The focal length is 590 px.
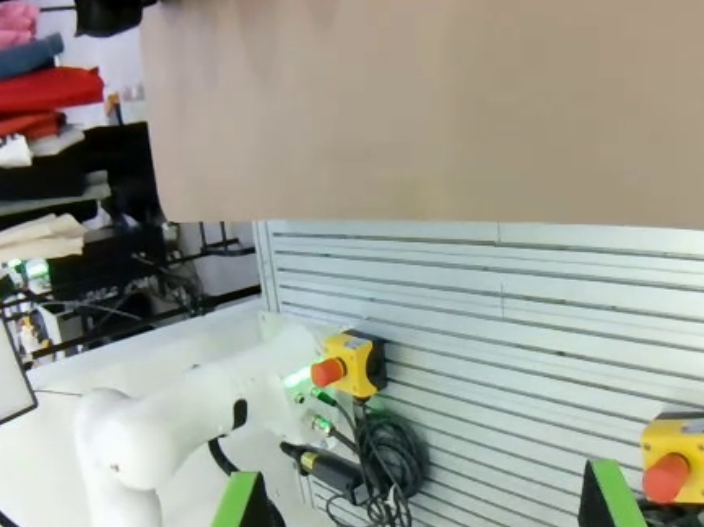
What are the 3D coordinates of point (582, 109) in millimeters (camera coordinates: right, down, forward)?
(168, -117, 408)

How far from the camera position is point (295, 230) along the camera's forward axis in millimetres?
959

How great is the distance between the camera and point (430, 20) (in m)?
0.495

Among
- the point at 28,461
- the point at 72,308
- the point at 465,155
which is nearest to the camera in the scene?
the point at 465,155

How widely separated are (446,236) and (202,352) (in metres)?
0.675

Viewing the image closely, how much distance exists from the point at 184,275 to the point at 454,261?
2649mm

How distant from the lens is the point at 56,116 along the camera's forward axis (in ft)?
5.962

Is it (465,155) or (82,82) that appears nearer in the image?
(465,155)

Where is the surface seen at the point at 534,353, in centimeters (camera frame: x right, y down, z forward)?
(20.8, 10.3, 65.2)

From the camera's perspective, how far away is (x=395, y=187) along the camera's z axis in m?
0.572

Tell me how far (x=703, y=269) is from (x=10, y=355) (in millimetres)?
1082

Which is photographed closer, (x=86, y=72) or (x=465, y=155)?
(x=465, y=155)

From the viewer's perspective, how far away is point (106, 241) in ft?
9.543

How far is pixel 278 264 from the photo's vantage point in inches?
39.95

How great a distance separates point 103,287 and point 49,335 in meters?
0.494

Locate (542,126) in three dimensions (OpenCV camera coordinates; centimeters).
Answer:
(14.6, -10.9, 43.7)

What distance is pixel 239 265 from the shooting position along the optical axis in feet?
8.701

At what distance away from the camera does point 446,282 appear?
2.406 feet

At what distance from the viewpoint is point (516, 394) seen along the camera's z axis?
2.252 feet

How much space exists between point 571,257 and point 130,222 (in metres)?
3.016

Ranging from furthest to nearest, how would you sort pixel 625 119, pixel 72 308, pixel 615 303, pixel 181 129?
pixel 72 308
pixel 181 129
pixel 615 303
pixel 625 119

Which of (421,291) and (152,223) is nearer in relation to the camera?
(421,291)

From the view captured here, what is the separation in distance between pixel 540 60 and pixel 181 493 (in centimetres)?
110.6
